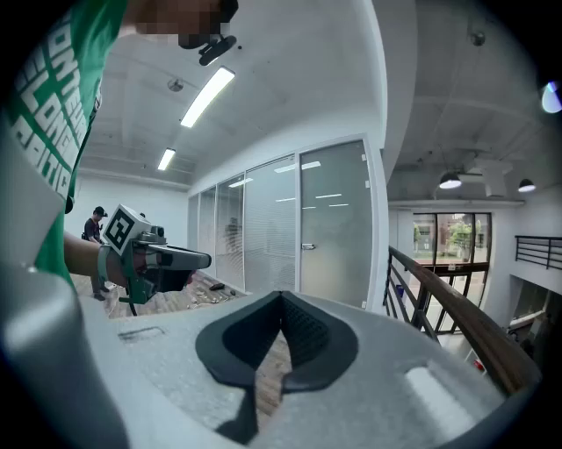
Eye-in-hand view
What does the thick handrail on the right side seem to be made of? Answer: The handrail seems to be made of wood.
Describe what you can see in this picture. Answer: Past your black gripper fingers, a person in a green shirt with white lettering holds a device bearing a black-and-white square marker, in a white-walled space with glass partitions, a railing on the right and another person in the background.
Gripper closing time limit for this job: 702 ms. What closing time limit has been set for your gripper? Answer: 702 ms
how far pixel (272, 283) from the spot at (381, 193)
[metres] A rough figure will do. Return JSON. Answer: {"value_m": 1.9}
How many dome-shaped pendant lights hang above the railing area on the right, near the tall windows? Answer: Two dome-shaped pendant lights hang there.
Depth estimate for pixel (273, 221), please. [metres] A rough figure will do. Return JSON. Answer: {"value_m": 2.0}
